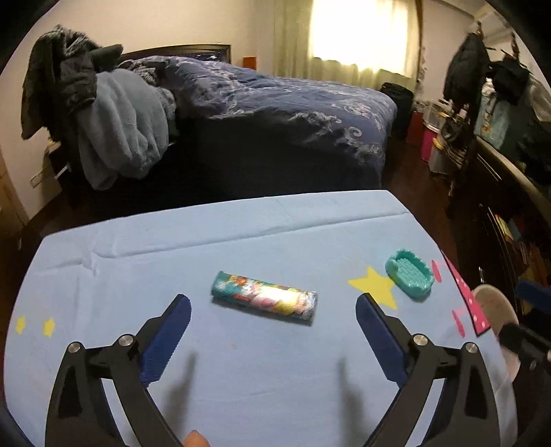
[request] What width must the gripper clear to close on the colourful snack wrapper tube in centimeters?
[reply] 2.1
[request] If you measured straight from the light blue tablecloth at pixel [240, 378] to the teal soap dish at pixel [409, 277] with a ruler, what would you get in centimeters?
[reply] 16.7
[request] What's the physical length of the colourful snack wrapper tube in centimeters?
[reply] 7.8
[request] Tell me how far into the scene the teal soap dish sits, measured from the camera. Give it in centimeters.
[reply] 16.5
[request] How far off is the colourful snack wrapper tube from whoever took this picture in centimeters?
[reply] 14.5
